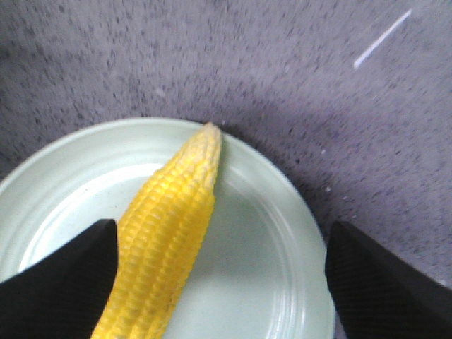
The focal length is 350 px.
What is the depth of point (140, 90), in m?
0.22
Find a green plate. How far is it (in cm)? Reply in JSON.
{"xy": [256, 284], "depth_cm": 20.2}
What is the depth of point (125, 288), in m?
0.16
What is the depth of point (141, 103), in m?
0.21
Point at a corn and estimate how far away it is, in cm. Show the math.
Position in the image: (162, 227)
Edges: (120, 219), (199, 248)
Size in the image = √((199 - 120)² + (248 - 219)²) = 84 px
Physical size ≈ 4.3 cm
Distance from the camera = focal length × physical size / size in the image = 350 × 4.3 / 84 = 17.9 cm
